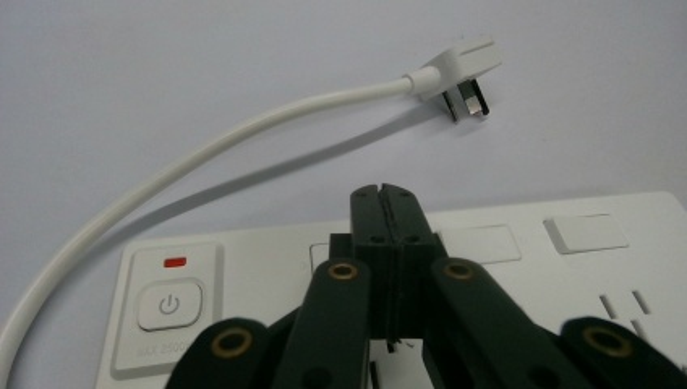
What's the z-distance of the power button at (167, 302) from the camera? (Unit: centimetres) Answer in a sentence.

From the viewpoint of this photo, the power button at (167, 302) is 10.5cm away.

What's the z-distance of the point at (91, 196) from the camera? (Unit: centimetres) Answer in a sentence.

From the viewpoint of this photo, the point at (91, 196) is 15.4cm away.

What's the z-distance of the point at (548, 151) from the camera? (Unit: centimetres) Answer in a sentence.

From the viewpoint of this photo, the point at (548, 151) is 18.5cm away.

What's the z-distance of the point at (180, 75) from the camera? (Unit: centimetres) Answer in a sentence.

From the viewpoint of this photo, the point at (180, 75) is 19.7cm away.

